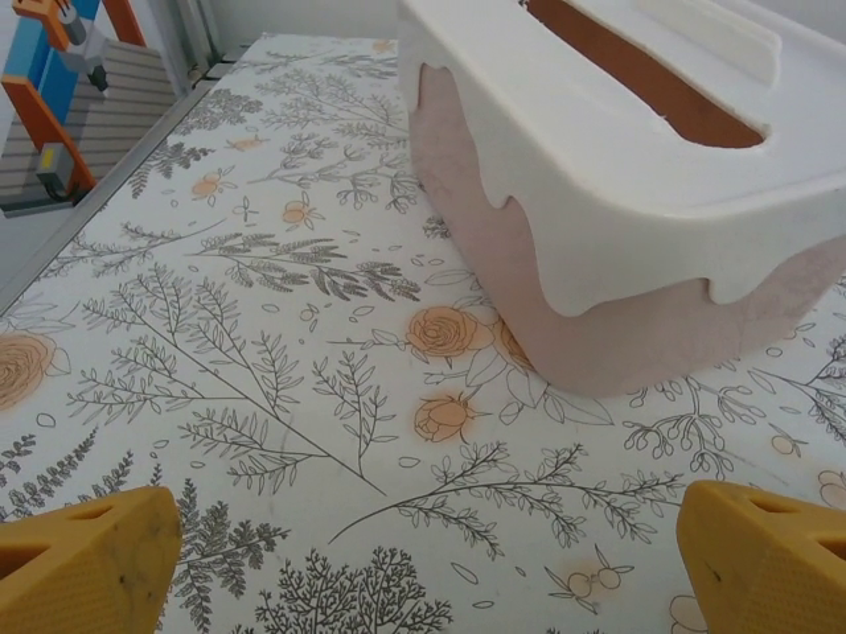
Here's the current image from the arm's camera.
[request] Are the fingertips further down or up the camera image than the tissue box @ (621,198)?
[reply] Down.
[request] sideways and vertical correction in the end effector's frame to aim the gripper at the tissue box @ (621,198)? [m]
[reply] 0.046 metres right, then 0.044 metres up.
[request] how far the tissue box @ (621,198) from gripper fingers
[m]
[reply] Approximately 0.084 metres.
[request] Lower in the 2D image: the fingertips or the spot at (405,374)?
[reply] The fingertips.
